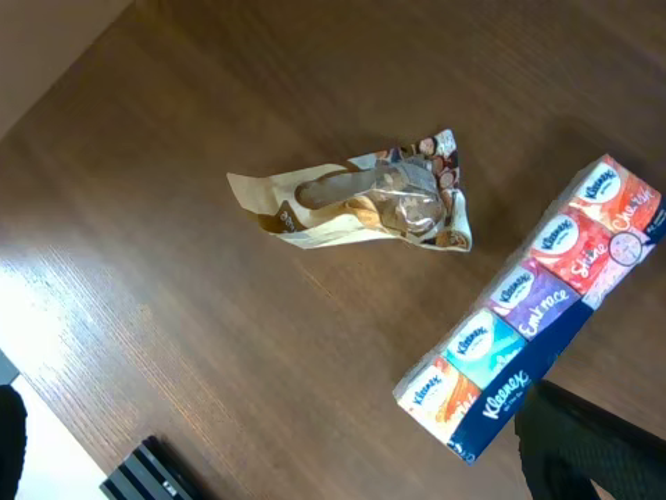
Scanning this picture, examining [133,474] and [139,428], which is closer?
[133,474]

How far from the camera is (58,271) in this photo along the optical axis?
1.484 ft

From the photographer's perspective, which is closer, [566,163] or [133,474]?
[133,474]

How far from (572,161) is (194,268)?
0.379m

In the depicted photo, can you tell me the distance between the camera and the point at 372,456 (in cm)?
41.7

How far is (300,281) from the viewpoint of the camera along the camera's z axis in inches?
17.34

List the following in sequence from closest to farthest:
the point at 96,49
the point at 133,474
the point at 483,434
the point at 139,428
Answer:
the point at 483,434
the point at 133,474
the point at 139,428
the point at 96,49

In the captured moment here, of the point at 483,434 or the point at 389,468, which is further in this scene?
the point at 389,468

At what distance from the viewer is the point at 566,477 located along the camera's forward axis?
0.086 meters

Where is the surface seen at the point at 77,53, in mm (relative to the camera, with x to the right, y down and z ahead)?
(-286, -220, 477)

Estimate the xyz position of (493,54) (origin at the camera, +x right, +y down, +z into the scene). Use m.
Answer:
(0.158, -0.194, 0.463)

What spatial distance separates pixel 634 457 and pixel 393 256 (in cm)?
37.3

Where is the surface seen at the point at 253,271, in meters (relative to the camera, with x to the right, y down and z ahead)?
(-0.080, 0.021, 0.444)

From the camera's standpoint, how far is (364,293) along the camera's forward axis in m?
0.436

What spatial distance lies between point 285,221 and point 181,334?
0.511ft

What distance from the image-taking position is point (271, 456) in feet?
1.380

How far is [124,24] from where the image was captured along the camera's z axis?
0.486 meters

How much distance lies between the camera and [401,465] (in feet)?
1.362

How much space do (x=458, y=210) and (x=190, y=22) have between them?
0.352m

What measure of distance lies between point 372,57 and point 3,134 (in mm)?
415

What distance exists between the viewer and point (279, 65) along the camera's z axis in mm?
471

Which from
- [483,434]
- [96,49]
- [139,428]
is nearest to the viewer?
[483,434]
